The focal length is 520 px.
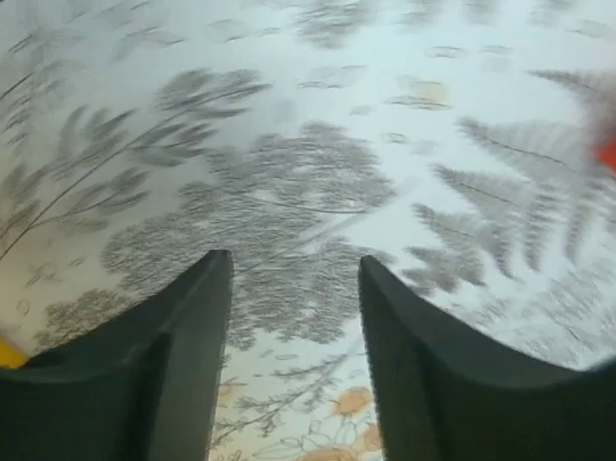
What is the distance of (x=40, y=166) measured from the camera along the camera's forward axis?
0.527ft

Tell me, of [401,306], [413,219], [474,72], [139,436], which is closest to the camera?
[139,436]

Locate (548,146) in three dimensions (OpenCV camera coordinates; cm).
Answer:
(9.3, -3.2, 20.0)

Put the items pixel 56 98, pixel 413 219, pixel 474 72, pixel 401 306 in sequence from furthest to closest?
1. pixel 413 219
2. pixel 474 72
3. pixel 56 98
4. pixel 401 306

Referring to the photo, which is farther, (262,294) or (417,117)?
(262,294)

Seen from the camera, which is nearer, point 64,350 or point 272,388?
point 64,350

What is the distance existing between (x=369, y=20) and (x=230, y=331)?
13.3 centimetres

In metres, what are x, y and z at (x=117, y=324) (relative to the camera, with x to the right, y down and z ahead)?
(-0.033, 0.016, 0.091)

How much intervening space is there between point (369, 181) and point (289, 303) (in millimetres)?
62

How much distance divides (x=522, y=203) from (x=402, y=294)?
12.6 centimetres

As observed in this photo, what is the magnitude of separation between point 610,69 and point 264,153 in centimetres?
12.9

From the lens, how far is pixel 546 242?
230 millimetres

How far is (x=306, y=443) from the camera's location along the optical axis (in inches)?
10.92

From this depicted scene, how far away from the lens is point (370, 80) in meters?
0.169

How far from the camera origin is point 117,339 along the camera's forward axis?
84 millimetres

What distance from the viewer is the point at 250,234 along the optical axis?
0.633ft

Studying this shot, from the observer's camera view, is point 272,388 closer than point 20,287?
No

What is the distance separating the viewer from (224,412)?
0.815 ft

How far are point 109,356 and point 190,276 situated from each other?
4.7 cm

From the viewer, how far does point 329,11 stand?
15.3 centimetres

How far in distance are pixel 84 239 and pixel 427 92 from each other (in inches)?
5.06

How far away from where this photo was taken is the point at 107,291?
0.637ft

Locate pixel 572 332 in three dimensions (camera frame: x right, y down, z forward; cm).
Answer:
(13.6, 5.2, 27.3)
